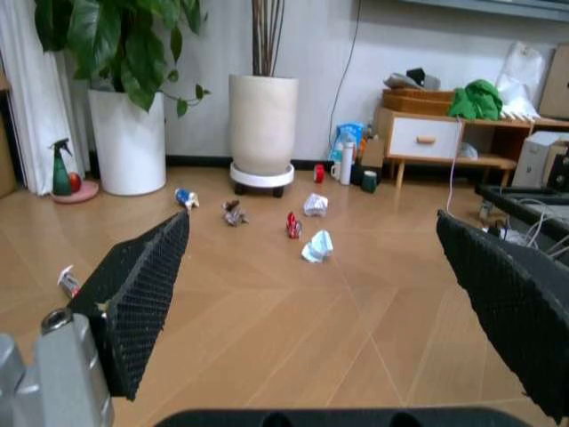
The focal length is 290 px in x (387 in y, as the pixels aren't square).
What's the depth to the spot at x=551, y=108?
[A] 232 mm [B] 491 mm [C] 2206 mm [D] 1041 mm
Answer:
C
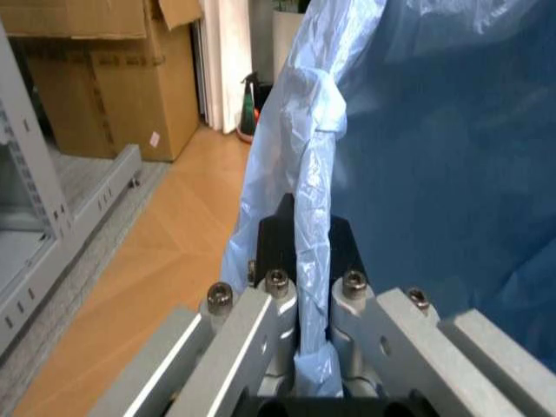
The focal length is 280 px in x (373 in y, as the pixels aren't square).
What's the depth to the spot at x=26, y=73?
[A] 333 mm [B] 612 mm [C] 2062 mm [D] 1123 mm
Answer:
D
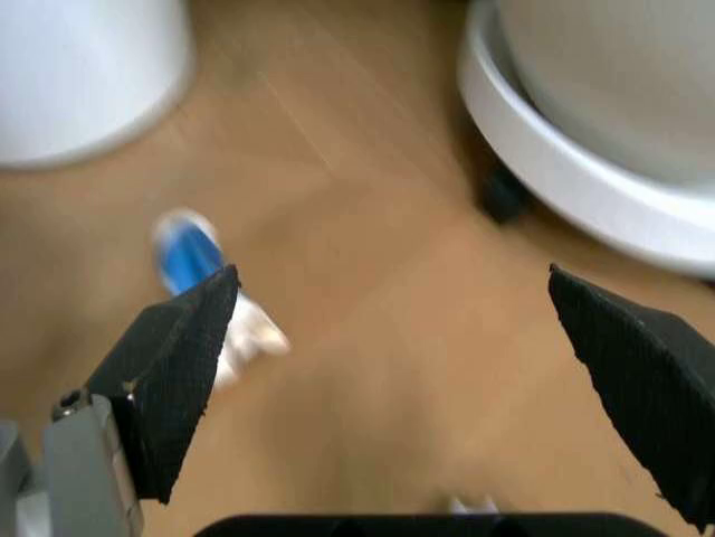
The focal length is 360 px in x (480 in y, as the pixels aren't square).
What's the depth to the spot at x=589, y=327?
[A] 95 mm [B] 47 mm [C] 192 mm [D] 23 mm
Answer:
A
